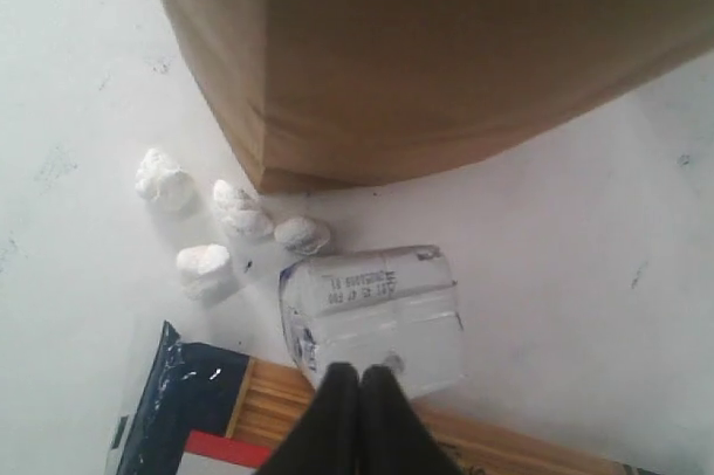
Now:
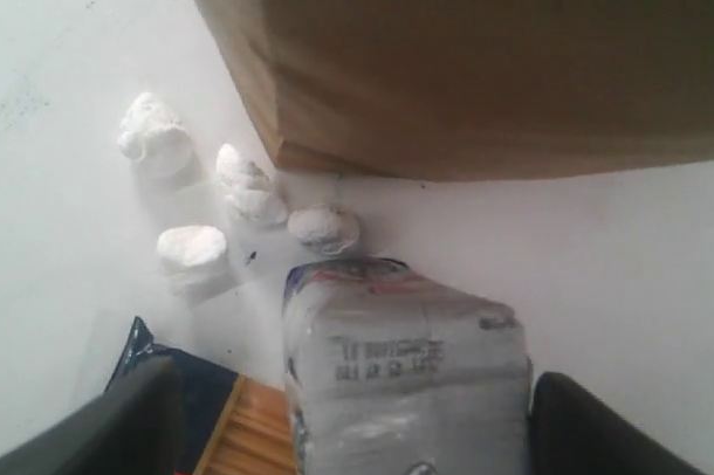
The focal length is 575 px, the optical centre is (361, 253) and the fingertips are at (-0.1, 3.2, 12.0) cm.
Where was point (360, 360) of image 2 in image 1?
[343, 289]
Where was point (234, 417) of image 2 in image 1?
[252, 387]
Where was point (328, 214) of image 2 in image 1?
[304, 221]
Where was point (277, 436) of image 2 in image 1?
[288, 398]
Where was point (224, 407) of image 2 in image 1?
[242, 381]
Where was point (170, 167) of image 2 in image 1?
[178, 202]
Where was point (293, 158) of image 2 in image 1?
[272, 183]
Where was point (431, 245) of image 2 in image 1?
[387, 237]
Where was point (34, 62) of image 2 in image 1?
[63, 136]
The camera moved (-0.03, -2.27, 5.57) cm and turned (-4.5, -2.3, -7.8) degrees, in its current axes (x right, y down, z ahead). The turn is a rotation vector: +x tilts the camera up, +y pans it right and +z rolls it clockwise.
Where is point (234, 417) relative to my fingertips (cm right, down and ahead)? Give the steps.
In image 1: (252, 387)
Lens distortion: small
With the camera's turn undone = (252, 387) rotated by (4.5, 2.3, 7.8) degrees = (263, 325)
Disparity in y = 325 - 417 = -92 px
Pixels from centre = 325 - 253 = 72 px
Depth = (focal length * move down - pixels from centre * move ahead) / disparity = (575 * (-2.27) - 72 * 5.57) / (-92) = (-1305.25 - 401.04) / (-92) = -1706.29 / (-92) = 18.5 cm
Right of the camera = (x - centre x) * depth / focal length = (234 - 361) * 18.5 / 575 = -4.1 cm
Down from the camera = (y - centre y) * depth / focal length = (417 - 253) * 18.5 / 575 = 5.3 cm
Offset = (right, down, depth) - fingertips = (-4.1, 5.3, 18.5) - (-0.1, 3.2, 12.0) = (-4.0, 2.1, 6.5) cm
Would closing now pinch that exact spot? no
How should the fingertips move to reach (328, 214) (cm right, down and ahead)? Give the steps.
In image 1: (304, 221)
Lens distortion: small
With the camera's turn undone = (304, 221) rotated by (4.5, 2.3, 7.8) degrees = (335, 170)
Disparity in y = 170 - 214 = -44 px
Pixels from centre = 170 - 253 = -83 px
Depth = (focal length * move down - pixels from centre * move ahead) / disparity = (575 * (-2.27) - (-83) * 5.57) / (-44) = (-1305.25 - (-462.31)) / (-44) = -842.94 / (-44) = 19.2 cm
Right of the camera = (x - centre x) * depth / focal length = (328 - 361) * 19.2 / 575 = -1.1 cm
Down from the camera = (y - centre y) * depth / focal length = (214 - 253) * 19.2 / 575 = -1.3 cm
Offset = (right, down, depth) - fingertips = (-1.1, -1.3, 19.2) - (-0.1, 3.2, 12.0) = (-1.0, -4.5, 7.2) cm
Would closing now pinch that exact spot? no
